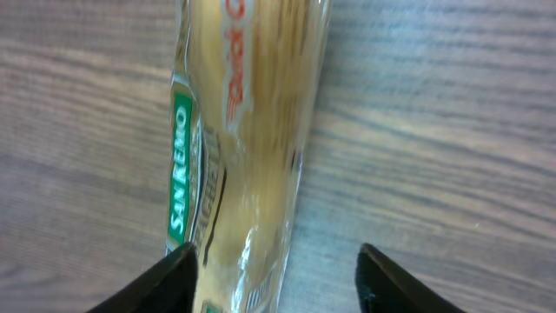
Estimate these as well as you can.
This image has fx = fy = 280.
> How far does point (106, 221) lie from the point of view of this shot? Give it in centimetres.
18.3 cm, roughly.
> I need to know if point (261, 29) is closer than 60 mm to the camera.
No
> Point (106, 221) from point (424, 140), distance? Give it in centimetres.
approx 19.6 cm
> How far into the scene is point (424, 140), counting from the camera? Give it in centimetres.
That's 13.8 cm.
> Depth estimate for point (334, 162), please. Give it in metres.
That's 0.148 m.
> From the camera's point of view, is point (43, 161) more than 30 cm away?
No
